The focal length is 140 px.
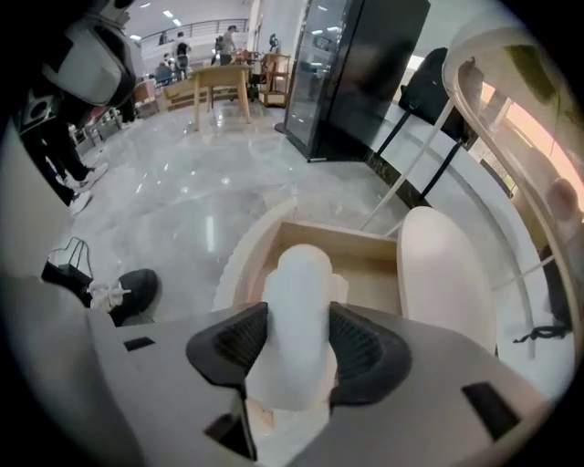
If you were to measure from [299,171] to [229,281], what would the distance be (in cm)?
60.3

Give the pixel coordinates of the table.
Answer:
(447,275)

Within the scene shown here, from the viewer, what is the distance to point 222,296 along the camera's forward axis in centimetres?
13.2

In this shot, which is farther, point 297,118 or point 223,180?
point 297,118

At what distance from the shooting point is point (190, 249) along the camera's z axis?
34.1 centimetres

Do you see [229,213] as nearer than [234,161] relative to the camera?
Yes

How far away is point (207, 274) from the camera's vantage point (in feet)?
1.034

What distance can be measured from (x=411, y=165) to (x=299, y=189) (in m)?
0.395

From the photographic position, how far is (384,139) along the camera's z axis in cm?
62.5

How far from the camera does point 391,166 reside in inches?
25.43

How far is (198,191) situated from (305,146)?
55.8 cm

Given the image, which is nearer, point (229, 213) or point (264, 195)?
point (229, 213)

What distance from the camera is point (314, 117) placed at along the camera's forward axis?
51.5 cm

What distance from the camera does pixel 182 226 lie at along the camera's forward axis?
14.70 inches

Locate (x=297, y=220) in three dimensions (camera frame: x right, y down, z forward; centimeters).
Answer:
(0.4, -2.4, 21.7)

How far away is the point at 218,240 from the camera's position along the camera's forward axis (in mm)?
370

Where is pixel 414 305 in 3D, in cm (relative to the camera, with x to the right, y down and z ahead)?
(15.9, 9.3, 13.9)

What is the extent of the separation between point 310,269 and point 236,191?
0.478 m
